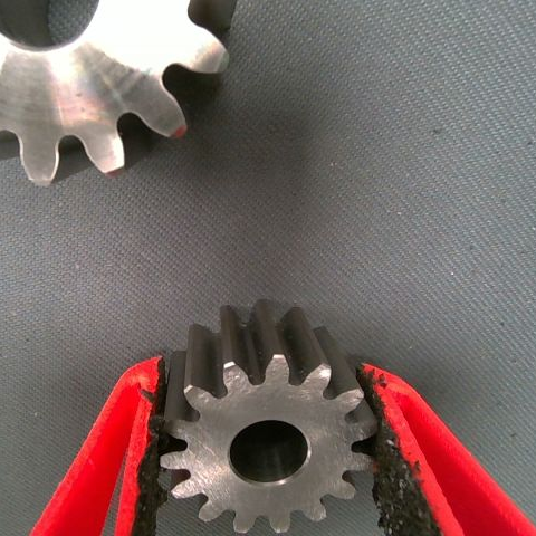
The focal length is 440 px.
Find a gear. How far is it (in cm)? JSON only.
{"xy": [268, 408], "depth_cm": 7.5}
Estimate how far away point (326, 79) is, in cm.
8.6
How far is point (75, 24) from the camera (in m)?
0.081
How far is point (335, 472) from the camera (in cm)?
8.1
